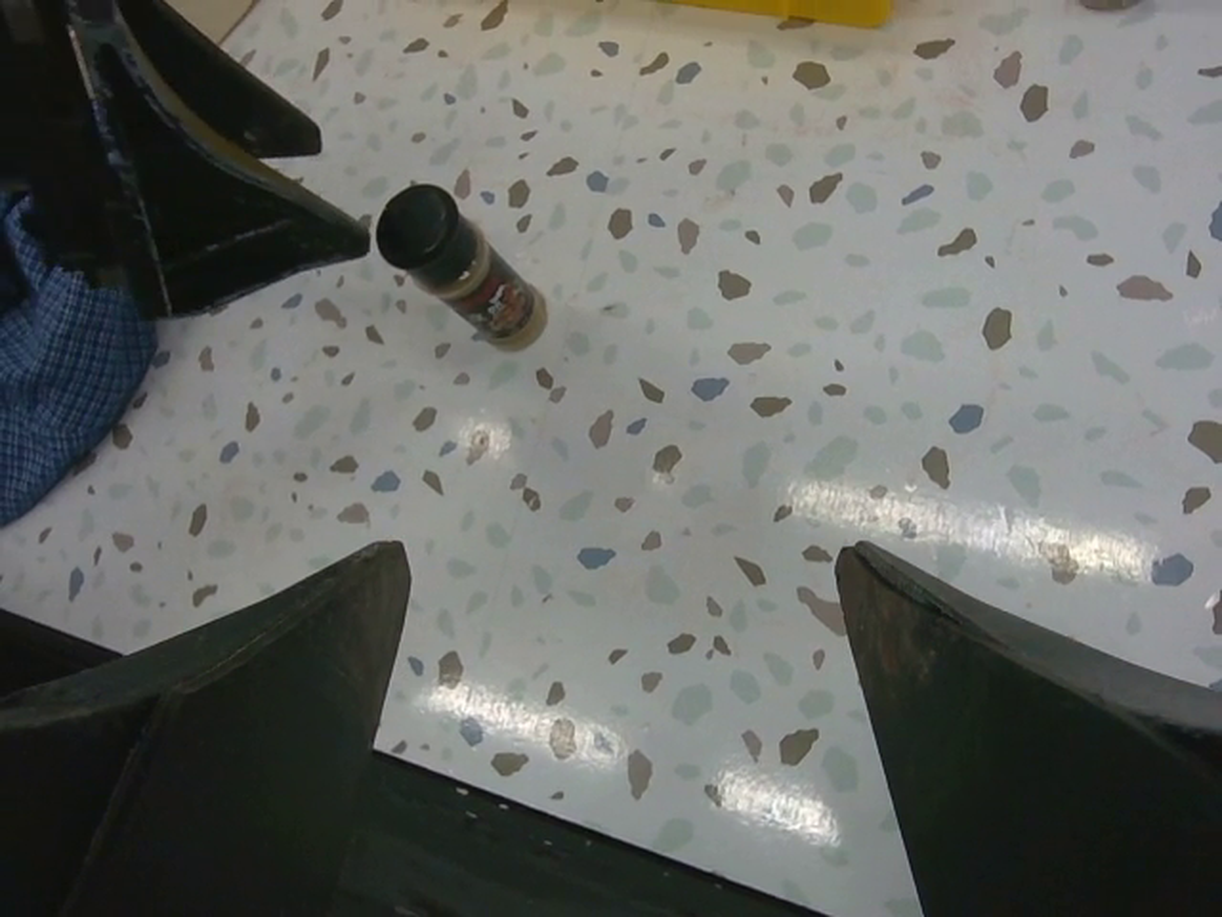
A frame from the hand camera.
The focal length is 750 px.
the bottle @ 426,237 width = 33 millimetres
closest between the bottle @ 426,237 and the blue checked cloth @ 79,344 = the bottle
